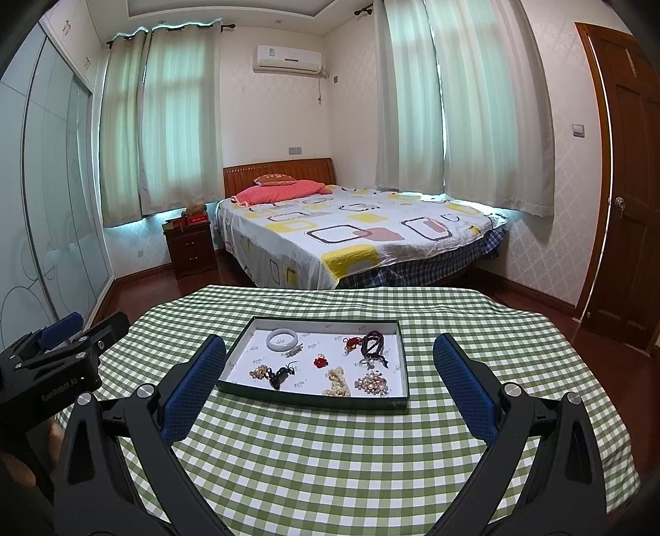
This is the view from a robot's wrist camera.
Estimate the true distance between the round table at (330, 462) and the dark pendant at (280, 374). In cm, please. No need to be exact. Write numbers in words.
nineteen centimetres
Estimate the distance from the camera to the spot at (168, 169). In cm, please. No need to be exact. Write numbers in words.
two hundred four centimetres
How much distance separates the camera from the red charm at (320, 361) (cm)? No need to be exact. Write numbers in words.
forty-six centimetres
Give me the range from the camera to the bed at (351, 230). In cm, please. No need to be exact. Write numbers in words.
one hundred ten centimetres
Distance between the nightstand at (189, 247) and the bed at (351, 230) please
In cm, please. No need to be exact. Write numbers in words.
one hundred seventy-two centimetres
